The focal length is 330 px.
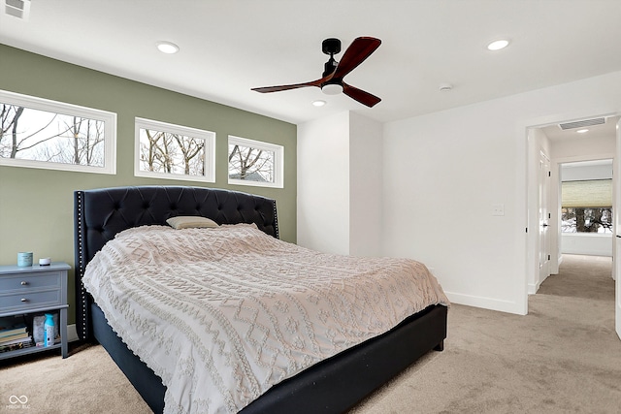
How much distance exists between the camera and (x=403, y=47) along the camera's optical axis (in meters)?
2.58

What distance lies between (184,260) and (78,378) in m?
0.97

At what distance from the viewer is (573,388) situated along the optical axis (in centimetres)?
204

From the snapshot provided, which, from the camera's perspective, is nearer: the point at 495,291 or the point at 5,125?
the point at 5,125

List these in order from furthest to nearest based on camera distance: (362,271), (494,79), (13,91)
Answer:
(494,79) → (13,91) → (362,271)

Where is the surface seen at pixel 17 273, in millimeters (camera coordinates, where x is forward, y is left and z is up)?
(2277, 1992, -456)

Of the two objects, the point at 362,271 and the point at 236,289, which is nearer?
the point at 236,289

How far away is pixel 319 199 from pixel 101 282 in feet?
9.07

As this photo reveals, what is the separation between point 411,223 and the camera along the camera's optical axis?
4.45m

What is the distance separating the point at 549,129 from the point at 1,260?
6459mm

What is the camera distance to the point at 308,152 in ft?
15.2

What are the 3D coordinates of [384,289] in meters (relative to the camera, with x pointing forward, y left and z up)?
(2.06, -0.46, -0.51)

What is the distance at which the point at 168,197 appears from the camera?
322cm

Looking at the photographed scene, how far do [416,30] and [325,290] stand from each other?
6.22 ft

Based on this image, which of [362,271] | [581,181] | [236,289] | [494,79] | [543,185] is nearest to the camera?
[236,289]

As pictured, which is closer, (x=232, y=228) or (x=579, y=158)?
(x=232, y=228)

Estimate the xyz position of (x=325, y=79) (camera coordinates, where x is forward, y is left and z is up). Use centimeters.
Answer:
(232, -10, 88)

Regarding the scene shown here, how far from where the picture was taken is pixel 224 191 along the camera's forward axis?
369cm

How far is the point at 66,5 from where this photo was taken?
2.07 metres

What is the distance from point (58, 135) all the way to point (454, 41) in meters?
3.33

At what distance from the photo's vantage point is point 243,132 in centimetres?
414

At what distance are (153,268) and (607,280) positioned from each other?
657cm

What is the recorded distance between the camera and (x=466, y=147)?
157 inches
